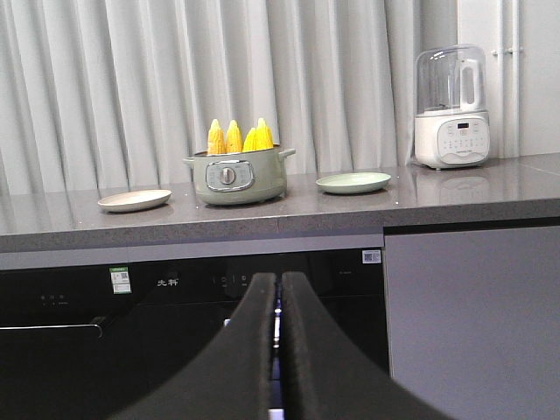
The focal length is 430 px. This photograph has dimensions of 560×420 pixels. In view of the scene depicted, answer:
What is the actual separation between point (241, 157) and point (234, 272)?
273mm

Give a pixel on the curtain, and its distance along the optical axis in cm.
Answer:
(87,87), 161.8 cm

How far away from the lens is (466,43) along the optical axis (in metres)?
1.433

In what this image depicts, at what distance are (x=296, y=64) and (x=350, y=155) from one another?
14.45 inches

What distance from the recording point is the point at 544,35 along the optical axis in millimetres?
1385

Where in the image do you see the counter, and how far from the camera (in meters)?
(437,201), 0.940 meters

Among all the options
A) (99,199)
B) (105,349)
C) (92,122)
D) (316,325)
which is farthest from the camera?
(92,122)

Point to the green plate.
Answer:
[353, 182]

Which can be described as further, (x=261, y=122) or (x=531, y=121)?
(x=531, y=121)

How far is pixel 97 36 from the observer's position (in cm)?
154.3

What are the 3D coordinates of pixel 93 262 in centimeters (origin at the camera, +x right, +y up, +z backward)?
(-43.9, -15.5, -102.9)

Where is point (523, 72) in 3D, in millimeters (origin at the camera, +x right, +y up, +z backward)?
(789, 403, -1415)

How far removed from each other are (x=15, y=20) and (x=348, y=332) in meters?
1.564

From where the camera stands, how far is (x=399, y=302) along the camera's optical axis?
0.966 meters

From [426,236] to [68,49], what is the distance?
4.584 feet

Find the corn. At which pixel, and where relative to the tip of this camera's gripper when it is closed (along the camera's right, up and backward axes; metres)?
(237, 137), offset (-0.118, 0.195, -1.099)

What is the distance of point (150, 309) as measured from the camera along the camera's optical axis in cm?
104.1

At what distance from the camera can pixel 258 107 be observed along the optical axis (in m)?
1.527

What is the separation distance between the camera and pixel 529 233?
0.899 meters

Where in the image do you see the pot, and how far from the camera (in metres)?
(237, 178), 1.036 metres

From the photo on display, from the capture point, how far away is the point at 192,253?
99.8 centimetres

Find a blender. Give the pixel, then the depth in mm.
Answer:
[451, 109], 1316 mm

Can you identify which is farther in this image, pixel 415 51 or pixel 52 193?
pixel 52 193
